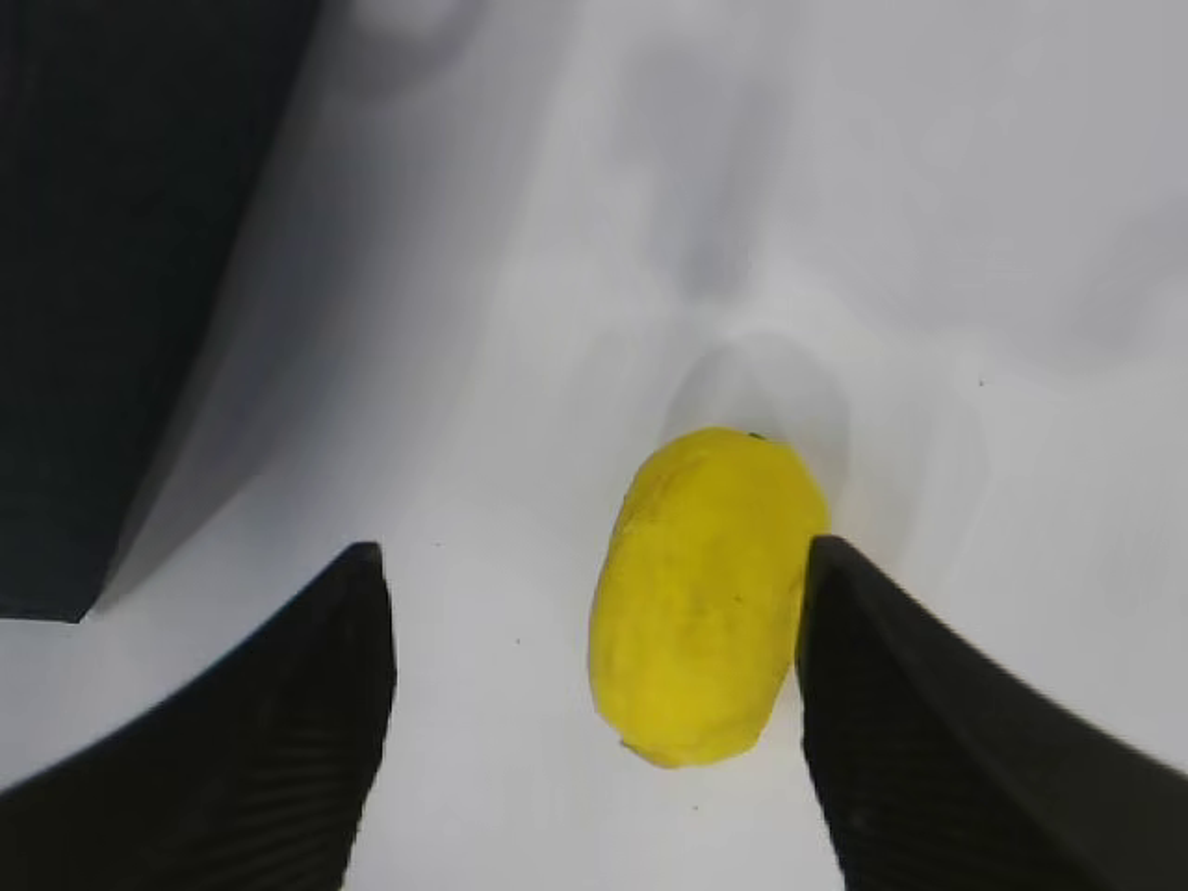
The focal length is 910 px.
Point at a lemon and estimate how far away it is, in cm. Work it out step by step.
Pixel: (706, 594)
Endpoints: (657, 765), (746, 434)
Size in the image = sqrt((746 - 657)**2 + (765 - 434)**2) = 343 px
Real size ~ 6.7 cm
Depth = focal length * real size / size in the image = 910 * 6.7 / 343 = 17.8 cm
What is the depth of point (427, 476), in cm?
24.5
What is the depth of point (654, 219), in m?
0.23
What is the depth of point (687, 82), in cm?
23.3
